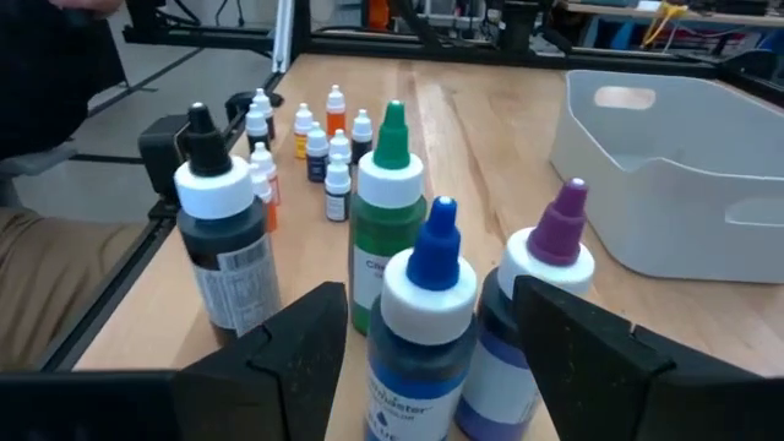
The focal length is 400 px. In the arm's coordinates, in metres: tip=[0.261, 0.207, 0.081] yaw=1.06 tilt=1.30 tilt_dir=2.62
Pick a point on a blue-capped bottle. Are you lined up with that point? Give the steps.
Blue-capped bottle: pixel (422, 325)
Where the gripper would land, going straight down: (431, 290)
Error right in the image ≈ -0.003 m
Error up in the image ≈ -0.007 m
Image right, in the arm's axes = (cos(yaw), sin(yaw)) = (cos(1.06), sin(1.06)) = (0.489, 0.872)
Image up, in the arm's axes = (-sin(yaw), cos(yaw)) = (-0.872, 0.489)
Move = error right * image right + error up * image up = -0.003 * (0.489, 0.872) + (-0.007) * (-0.872, 0.489) = (0.005, -0.006) m
Goal = tip + move = (0.261, 0.207) + (0.005, -0.006) = (0.266, 0.201) m
Distance to move = sqrt(0.005^2 + (-0.006)^2) = 0.008 m
Lined up (within 0.02 m)? 0.008 < 0.02, so yes
